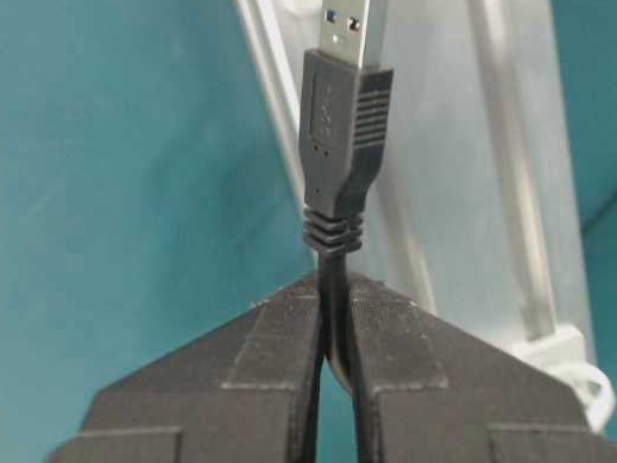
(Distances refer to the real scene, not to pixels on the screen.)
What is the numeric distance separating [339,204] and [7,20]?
0.077 meters

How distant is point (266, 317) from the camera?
121 millimetres

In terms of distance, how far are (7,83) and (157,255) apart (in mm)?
49

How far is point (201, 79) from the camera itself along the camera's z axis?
0.564 ft

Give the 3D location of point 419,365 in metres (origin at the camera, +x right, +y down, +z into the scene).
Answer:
(0.014, 0.017, 0.096)

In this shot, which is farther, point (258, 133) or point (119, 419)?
point (258, 133)

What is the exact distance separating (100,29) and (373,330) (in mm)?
92

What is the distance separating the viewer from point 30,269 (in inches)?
6.99

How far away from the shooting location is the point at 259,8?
176 mm

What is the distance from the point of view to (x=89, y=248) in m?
0.179

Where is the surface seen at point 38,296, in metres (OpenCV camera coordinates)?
(-0.063, 0.015, 0.180)

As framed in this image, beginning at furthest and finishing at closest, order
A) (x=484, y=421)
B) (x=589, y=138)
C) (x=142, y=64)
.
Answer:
(x=589, y=138) → (x=142, y=64) → (x=484, y=421)

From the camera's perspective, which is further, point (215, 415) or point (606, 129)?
point (606, 129)

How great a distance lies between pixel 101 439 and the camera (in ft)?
0.247

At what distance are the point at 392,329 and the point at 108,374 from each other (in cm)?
10.3

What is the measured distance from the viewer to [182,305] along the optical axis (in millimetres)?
190

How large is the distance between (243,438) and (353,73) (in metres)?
0.075

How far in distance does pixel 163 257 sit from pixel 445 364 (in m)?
0.103

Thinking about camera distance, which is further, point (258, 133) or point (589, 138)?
point (589, 138)

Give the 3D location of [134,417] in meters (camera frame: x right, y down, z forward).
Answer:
(-0.018, 0.019, 0.079)

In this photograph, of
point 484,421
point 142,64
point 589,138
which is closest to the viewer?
point 484,421

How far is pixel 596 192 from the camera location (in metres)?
0.209

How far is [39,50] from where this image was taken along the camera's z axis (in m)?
0.162
